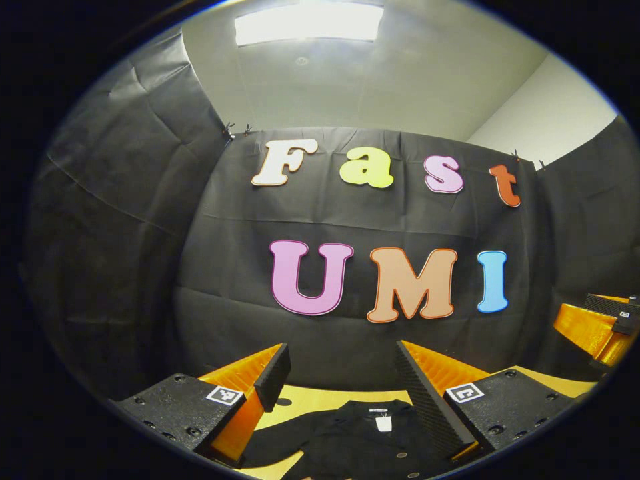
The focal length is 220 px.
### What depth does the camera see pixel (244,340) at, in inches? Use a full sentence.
Relative to the camera, pixel (244,340) sits at a depth of 26.5 inches.

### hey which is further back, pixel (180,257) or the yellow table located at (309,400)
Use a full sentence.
Comparing the yellow table located at (309,400) and pixel (180,257), the more distant object is pixel (180,257).

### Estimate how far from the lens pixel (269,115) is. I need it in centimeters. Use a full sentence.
Pixel (269,115) sits 197.3 centimeters from the camera.

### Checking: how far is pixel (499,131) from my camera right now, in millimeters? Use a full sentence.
In this image, the depth of pixel (499,131) is roughly 1181 millimeters.

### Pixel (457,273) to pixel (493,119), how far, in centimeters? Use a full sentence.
From pixel (457,273) to pixel (493,119) it is 207.5 centimeters.

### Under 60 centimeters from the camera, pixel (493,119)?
No.

